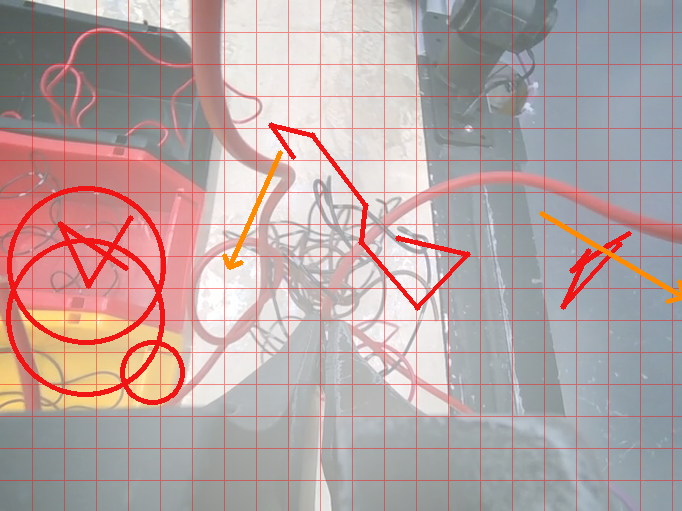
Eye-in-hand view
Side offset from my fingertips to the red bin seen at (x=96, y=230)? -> 200 mm to the left.
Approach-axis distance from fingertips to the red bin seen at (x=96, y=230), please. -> 167 mm.
